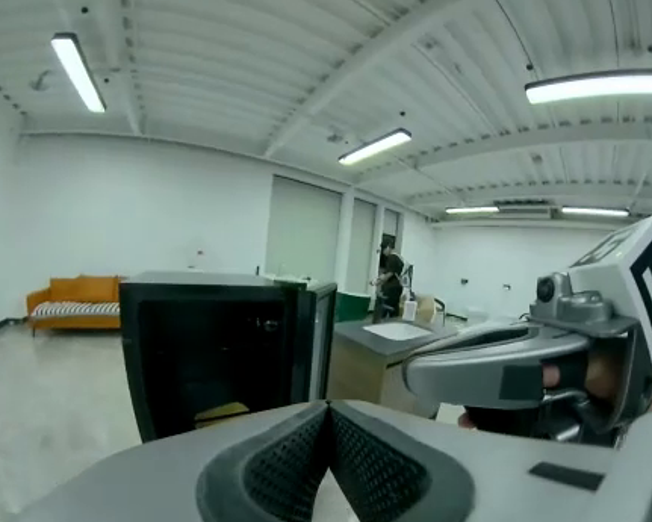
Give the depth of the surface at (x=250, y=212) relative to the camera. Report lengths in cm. approximately 365.1 cm
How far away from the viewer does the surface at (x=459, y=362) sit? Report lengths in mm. approximately 100 mm
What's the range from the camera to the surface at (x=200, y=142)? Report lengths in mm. approximately 3095 mm
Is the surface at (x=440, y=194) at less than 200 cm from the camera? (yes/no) no
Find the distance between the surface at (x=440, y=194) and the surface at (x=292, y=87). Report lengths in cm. approximately 388.8 cm
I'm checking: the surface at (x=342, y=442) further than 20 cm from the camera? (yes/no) no
